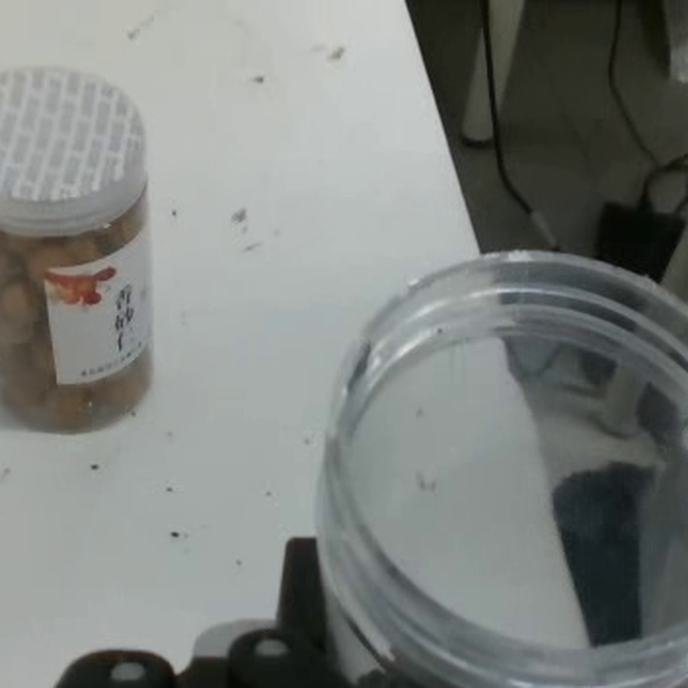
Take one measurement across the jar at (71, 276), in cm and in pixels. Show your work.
Physical size ≈ 13.1 cm
Edges: (27, 68), (102, 423)
Size in pixels = √((102 - 27)² + (423 - 68)²) = 363 px
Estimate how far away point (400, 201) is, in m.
0.55
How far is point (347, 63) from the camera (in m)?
0.61
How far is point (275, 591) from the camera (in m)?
0.42
